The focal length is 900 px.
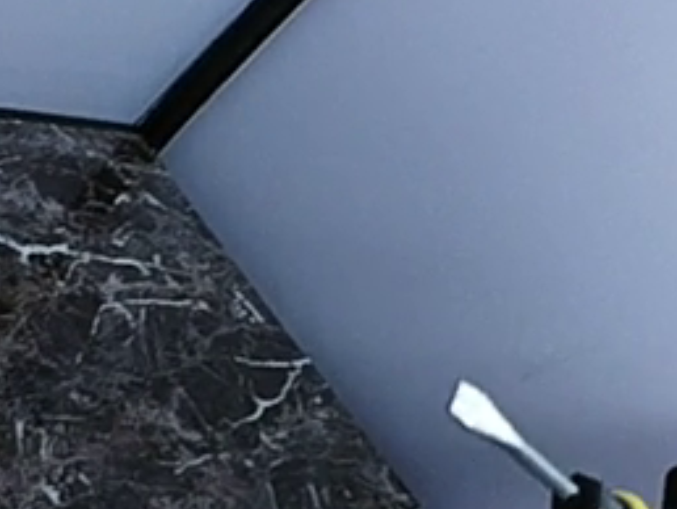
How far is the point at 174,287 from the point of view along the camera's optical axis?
75.6 centimetres

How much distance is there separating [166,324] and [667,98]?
0.487 m

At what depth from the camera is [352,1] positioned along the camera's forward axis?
0.913m

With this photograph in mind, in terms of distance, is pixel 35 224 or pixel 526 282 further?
pixel 526 282

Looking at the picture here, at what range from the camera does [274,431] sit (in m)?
0.714

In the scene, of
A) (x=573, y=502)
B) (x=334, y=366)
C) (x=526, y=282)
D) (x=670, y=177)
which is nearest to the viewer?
(x=573, y=502)

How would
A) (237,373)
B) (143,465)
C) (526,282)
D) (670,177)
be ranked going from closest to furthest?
(143,465), (237,373), (670,177), (526,282)

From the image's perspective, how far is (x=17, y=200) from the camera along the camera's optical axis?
662mm

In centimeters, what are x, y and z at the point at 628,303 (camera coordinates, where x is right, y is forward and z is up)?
(26.7, 80.0, -4.2)

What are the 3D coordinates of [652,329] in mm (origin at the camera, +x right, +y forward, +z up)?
(288, 791, -66)

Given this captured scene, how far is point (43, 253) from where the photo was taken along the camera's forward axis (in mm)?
643

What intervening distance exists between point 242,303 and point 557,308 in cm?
29.3

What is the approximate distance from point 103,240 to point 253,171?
0.269m

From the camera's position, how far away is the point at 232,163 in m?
0.971

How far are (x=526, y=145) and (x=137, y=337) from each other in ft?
1.336

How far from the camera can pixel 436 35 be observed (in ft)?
2.871

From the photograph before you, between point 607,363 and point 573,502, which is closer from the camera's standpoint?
point 573,502

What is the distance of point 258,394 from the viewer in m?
0.734

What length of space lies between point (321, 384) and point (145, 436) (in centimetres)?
27.0

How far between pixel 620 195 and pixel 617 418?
0.681 feet

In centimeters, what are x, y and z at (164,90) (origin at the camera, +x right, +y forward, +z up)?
(-18.9, 95.7, 17.9)

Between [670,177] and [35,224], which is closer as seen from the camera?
[35,224]

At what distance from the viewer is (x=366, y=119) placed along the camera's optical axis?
906mm
